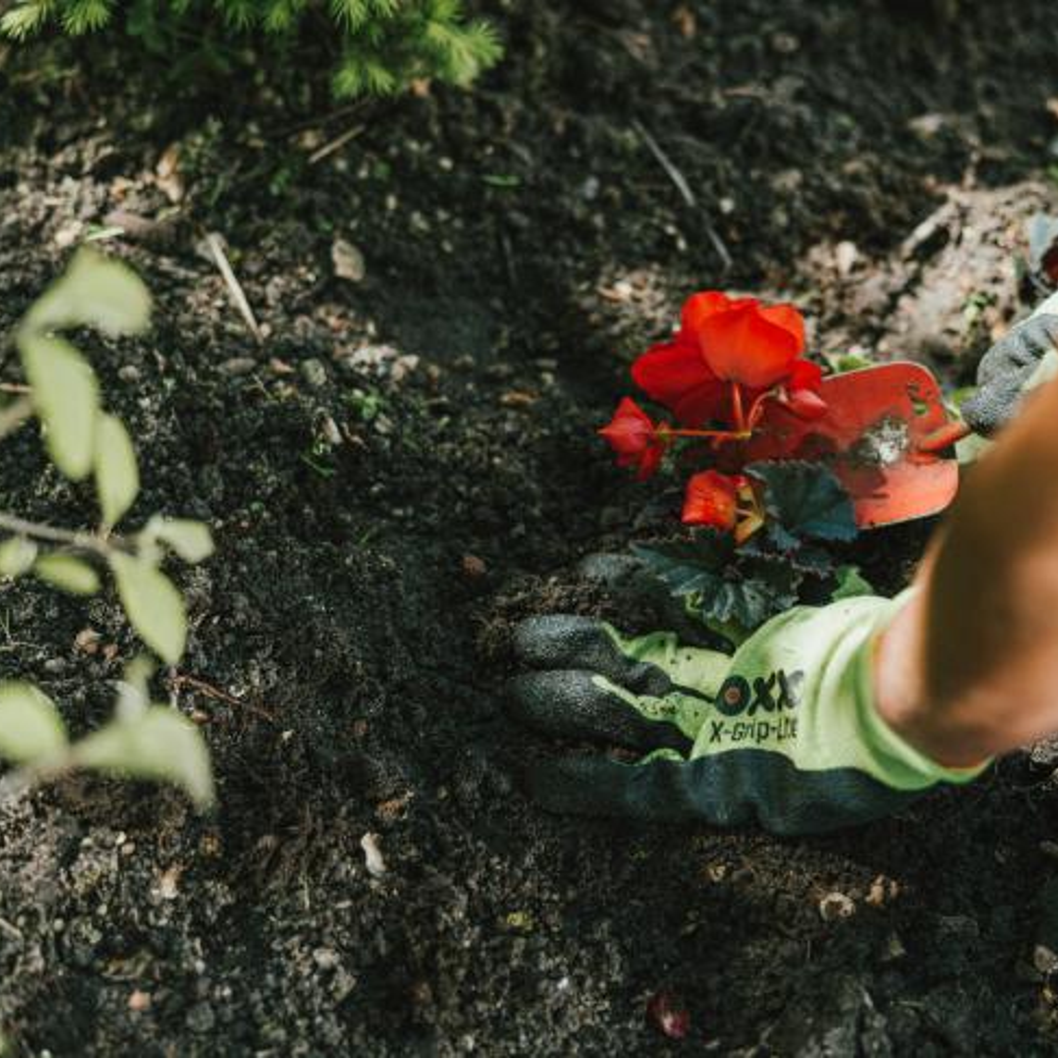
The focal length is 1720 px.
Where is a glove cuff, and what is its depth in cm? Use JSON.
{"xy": [882, 732], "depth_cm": 67.7}
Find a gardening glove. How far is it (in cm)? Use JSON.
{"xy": [723, 723], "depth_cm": 75.0}
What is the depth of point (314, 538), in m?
0.80
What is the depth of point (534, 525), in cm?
84.8
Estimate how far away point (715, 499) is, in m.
0.79
